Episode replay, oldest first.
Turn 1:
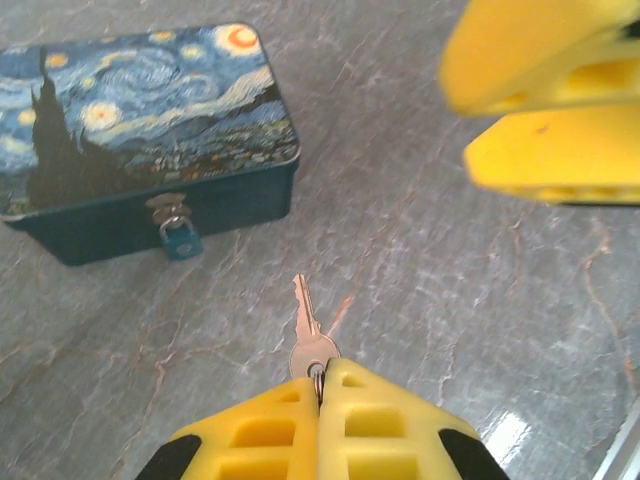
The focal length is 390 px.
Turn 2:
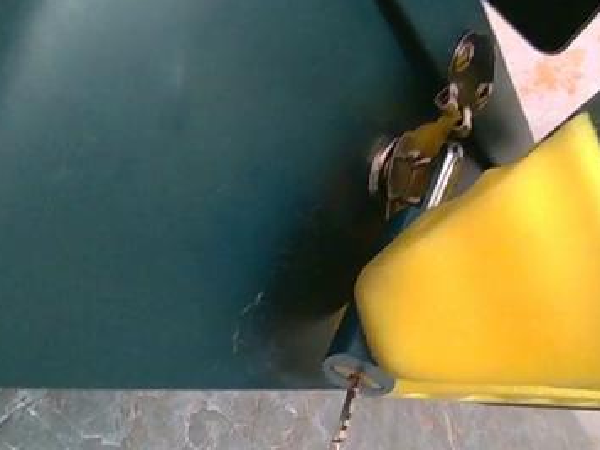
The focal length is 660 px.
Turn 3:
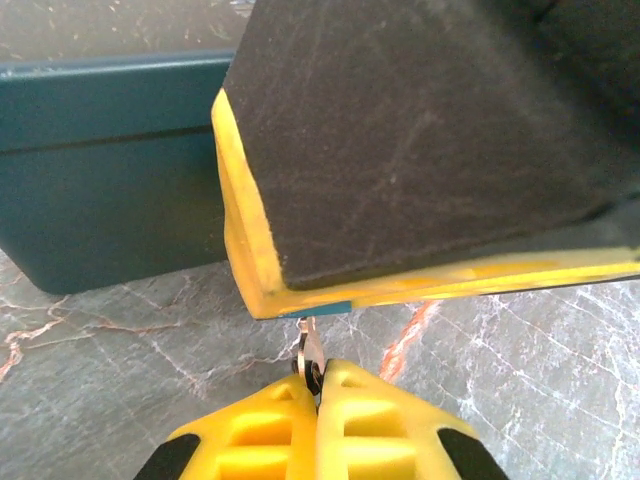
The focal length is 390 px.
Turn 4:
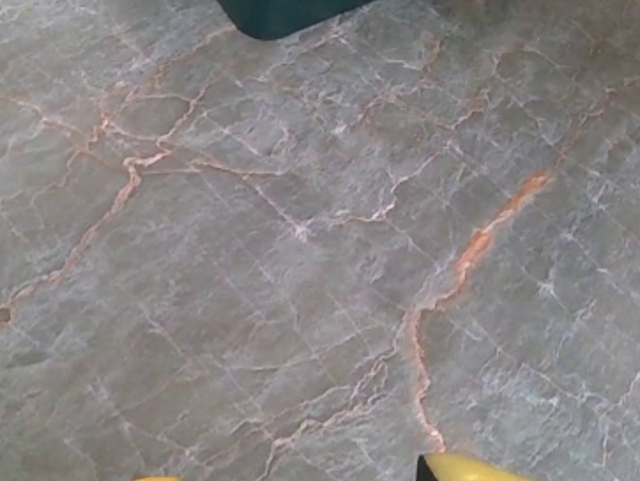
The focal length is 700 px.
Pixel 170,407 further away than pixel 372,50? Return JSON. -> {"value": false}
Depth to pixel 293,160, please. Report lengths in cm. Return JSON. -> {"value_cm": 21.8}
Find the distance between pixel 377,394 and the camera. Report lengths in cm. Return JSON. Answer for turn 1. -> {"value_cm": 7.7}
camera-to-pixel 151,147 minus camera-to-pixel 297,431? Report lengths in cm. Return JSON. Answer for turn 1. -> {"value_cm": 16.5}
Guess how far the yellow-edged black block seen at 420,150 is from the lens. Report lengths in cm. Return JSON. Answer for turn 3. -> {"value_cm": 3.4}
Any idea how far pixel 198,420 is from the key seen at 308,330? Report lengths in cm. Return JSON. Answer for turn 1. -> {"value_cm": 17.9}
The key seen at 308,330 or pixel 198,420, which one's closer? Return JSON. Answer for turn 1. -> {"value": "key seen at 308,330"}
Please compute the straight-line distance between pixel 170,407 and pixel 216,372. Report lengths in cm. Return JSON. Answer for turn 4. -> {"value_cm": 1.5}
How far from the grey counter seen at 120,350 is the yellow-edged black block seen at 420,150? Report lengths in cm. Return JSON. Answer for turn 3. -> {"value_cm": 10.9}
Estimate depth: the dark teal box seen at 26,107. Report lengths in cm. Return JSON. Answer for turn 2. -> {"value_cm": 5.2}
